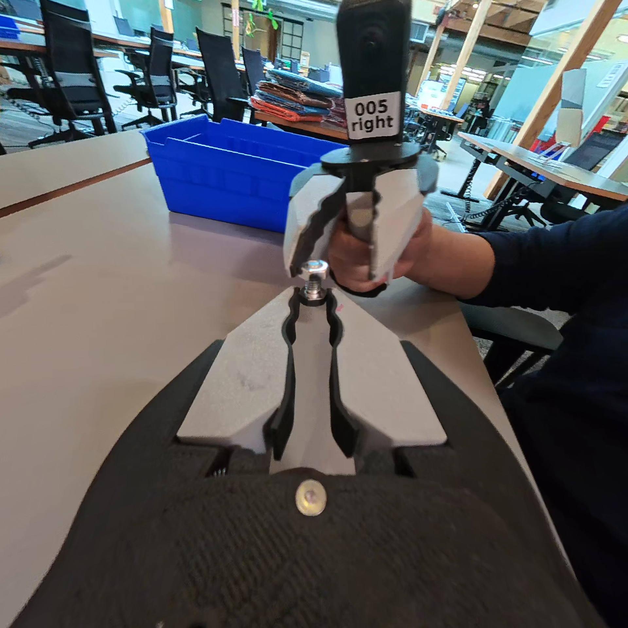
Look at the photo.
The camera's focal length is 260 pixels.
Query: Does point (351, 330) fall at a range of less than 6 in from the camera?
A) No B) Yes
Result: B
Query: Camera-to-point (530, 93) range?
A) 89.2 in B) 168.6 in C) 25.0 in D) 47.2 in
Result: B
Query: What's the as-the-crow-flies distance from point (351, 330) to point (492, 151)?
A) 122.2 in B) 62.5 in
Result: A
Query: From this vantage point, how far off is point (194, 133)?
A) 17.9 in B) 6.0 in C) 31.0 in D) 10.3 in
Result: A
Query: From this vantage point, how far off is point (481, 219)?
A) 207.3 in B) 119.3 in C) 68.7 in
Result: B
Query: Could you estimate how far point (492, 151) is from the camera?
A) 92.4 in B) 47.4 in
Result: A
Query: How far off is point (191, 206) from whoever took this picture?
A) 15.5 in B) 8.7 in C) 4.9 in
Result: A
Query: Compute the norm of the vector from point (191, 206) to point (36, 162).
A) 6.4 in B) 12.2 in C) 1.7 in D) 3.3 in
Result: B
